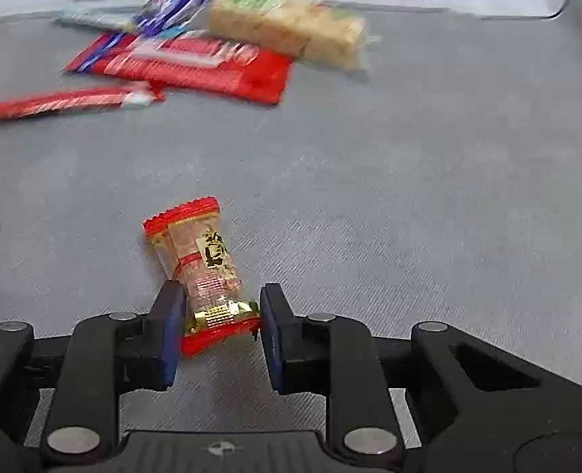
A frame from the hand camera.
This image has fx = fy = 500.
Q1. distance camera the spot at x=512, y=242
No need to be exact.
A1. around 24 cm

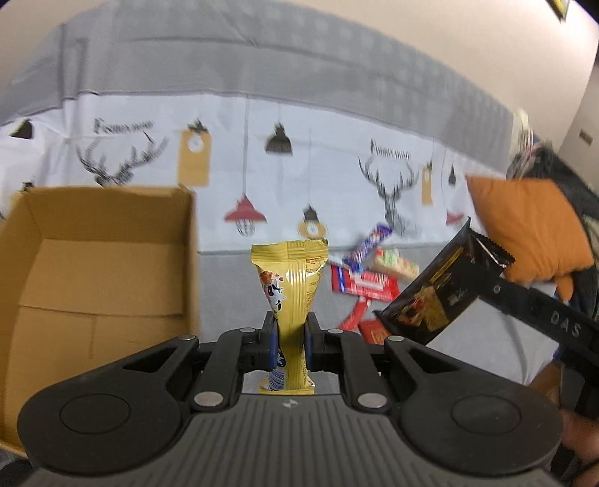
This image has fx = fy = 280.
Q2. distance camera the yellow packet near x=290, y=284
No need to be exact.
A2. around 13 cm

